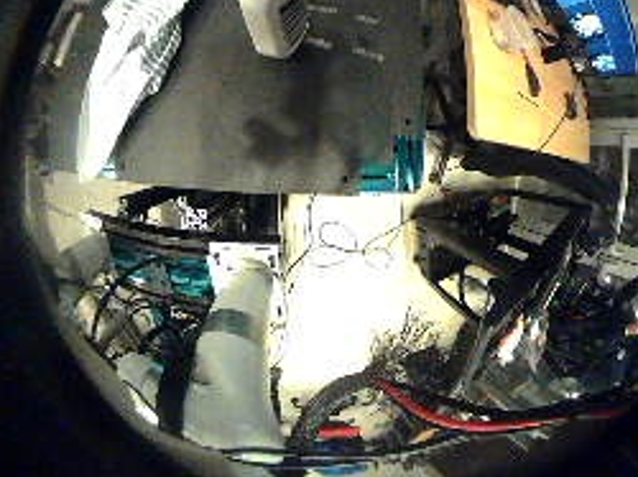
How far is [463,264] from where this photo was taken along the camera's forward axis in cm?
107.5

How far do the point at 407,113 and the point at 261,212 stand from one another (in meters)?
0.688

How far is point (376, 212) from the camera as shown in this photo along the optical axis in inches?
47.29

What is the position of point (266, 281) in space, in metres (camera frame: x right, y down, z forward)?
(-0.096, 0.081, 0.368)

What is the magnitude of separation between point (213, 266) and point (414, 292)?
5.096ft

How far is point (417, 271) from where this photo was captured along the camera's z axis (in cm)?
143.3

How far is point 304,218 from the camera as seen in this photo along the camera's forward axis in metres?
1.180

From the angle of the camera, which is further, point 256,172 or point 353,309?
point 353,309

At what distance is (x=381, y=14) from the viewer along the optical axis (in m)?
0.145

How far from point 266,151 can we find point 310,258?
42.92 inches

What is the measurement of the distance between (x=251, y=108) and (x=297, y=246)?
106.6 cm

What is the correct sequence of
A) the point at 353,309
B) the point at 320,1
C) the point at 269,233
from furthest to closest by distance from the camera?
the point at 353,309, the point at 269,233, the point at 320,1

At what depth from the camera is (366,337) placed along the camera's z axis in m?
1.668

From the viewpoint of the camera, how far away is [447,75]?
753 mm

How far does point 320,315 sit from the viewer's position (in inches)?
58.91

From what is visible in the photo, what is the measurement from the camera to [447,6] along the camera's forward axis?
211 mm

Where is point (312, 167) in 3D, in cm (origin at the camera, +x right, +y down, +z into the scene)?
(-1.1, -9.3, 24.5)

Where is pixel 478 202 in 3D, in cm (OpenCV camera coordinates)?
(103.4, -16.3, 97.1)

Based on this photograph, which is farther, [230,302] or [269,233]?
[269,233]

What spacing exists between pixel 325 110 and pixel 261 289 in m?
0.299

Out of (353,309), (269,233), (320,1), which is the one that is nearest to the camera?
(320,1)

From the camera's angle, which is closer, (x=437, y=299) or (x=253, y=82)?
(x=253, y=82)

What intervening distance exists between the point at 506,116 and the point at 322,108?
1.402 ft
